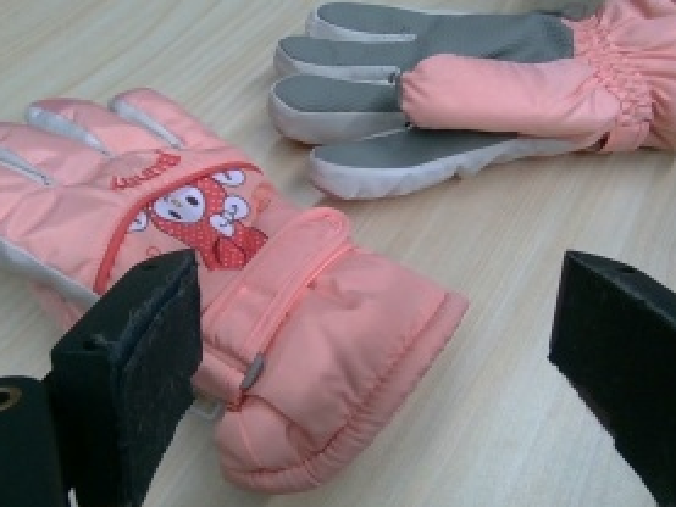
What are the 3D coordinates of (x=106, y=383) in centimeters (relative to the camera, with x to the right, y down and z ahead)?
(-2.9, 1.6, 6.6)

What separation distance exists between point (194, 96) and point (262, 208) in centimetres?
9.5

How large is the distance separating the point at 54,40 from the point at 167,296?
0.251 m

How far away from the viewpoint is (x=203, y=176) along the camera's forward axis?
0.662 ft

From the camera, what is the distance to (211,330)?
16.2 cm

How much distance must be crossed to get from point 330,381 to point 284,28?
0.699ft

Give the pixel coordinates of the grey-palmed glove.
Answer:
(499, 88)

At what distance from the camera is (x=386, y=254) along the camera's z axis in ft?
0.760

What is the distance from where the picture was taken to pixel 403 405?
20.2 cm

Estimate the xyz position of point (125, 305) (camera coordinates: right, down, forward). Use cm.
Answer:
(-3.1, 0.8, 7.7)

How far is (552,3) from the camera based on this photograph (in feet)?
1.065

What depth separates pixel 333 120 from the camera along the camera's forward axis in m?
0.236

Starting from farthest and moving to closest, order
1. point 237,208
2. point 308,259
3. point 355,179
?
1. point 355,179
2. point 237,208
3. point 308,259

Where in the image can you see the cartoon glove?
(306, 330)

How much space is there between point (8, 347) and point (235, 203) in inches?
4.00

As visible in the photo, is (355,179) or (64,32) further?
(64,32)

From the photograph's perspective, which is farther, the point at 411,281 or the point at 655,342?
the point at 411,281

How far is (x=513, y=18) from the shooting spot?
0.260 metres

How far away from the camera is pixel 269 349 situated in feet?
0.528
